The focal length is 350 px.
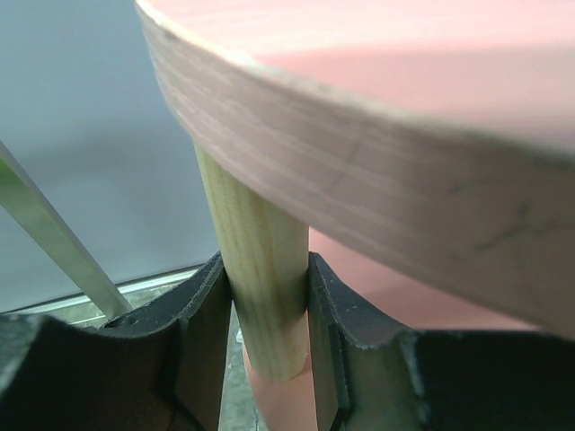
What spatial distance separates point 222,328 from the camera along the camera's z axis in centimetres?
11.5

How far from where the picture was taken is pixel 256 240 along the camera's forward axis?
103 mm

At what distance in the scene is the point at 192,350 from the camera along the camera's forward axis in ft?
0.26

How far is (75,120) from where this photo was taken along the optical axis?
0.29 m

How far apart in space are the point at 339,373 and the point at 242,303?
6.8 centimetres

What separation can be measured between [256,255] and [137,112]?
0.24 m

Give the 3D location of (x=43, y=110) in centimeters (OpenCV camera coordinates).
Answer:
(-19.3, -8.5, 27.6)

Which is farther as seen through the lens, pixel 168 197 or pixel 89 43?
pixel 168 197

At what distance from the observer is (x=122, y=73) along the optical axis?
269 millimetres

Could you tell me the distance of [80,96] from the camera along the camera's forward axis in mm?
274

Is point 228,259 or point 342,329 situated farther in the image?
point 228,259

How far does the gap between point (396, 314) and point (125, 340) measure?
18.4cm

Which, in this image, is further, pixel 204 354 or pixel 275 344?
pixel 275 344

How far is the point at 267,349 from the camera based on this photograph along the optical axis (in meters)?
0.15

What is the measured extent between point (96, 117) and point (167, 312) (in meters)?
0.27

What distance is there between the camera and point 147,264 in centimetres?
44.0

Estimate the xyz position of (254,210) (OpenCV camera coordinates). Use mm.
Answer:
(-9, -2, 96)
